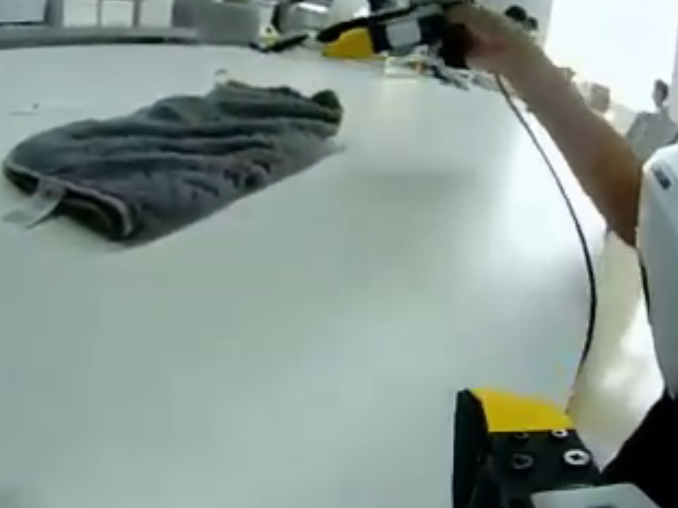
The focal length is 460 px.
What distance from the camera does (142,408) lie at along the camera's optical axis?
6.38 inches

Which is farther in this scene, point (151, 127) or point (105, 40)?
point (105, 40)

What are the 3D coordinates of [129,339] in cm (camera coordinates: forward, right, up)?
(19.2, -9.2, -4.1)

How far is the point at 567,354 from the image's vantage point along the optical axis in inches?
10.45

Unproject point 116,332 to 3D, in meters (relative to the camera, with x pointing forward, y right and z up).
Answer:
(0.193, -0.100, -0.039)

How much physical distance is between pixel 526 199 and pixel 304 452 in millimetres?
455

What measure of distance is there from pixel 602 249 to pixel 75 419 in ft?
1.610

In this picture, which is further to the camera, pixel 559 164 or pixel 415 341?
pixel 559 164

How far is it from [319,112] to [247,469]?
414mm

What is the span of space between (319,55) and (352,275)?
1479 mm

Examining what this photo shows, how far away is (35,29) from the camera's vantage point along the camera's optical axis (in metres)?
1.769

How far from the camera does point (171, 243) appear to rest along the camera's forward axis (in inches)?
10.68

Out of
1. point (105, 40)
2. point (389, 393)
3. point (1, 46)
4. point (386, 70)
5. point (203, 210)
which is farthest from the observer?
point (105, 40)

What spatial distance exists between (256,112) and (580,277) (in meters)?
0.359

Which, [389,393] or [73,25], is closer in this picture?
[389,393]

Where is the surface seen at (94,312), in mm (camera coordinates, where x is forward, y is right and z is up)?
(199, -115, -31)

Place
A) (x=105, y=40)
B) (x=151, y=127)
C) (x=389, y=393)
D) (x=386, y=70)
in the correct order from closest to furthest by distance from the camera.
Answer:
(x=389, y=393), (x=151, y=127), (x=386, y=70), (x=105, y=40)

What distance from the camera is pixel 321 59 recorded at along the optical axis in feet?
4.668

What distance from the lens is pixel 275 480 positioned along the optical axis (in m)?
0.153

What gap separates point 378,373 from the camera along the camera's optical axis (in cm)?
21.9

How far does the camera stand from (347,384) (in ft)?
0.680

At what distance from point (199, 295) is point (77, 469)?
0.121 meters

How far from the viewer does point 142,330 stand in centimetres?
20.0
